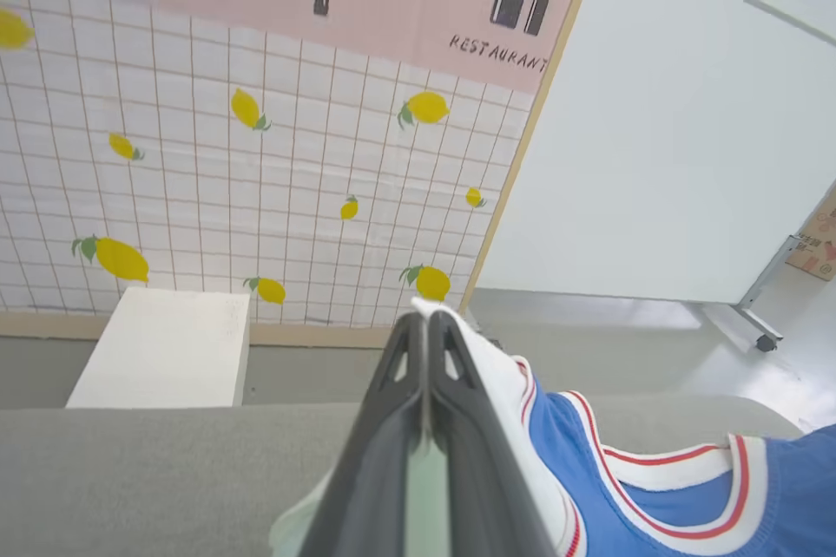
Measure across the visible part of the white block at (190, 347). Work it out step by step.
Real size: about 23.6 cm
Edge pixels: (95, 347), (247, 347)
Size in pixels = 247 - 95 = 152 px
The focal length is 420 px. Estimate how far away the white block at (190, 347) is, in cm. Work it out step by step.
Distance from the camera = focal length * real size / size in pixels = 420 * 23.6 / 152 = 65.2 cm
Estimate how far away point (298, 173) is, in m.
0.72
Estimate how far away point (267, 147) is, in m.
0.68
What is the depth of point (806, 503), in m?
0.23
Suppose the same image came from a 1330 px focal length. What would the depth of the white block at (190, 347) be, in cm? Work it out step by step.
Distance from the camera = focal length * real size / size in pixels = 1330 * 23.6 / 152 = 206.5 cm
